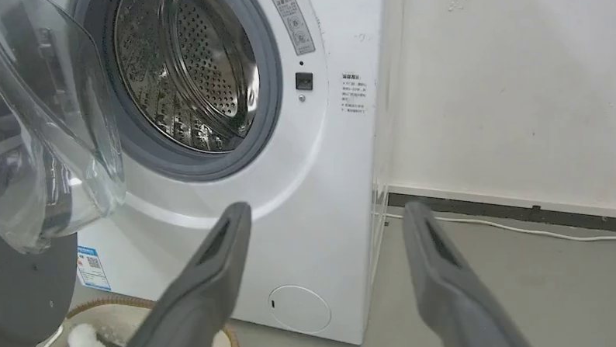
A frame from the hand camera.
Question: How far away from the viewer does the spot at pixel column 5, row 284 sit? Round it. Say it as you would aloud.
Answer: Thirty centimetres

Question: Quick one: depth of the spot at pixel column 47, row 293? Round it. Say it as you would aloud.
Answer: Thirty-six centimetres

Question: I'd like the distance from the camera to the spot at pixel column 406, row 192. Round it. Say it as you would aloud.
Answer: One hundred seven centimetres

